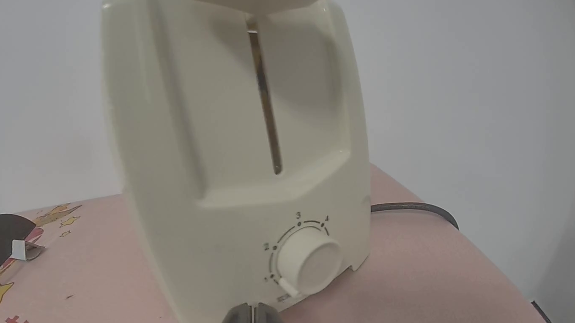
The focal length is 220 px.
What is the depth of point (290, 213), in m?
0.09
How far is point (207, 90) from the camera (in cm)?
7.3
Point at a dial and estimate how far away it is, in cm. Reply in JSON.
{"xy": [308, 265], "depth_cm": 8.7}
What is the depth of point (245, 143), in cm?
8.3
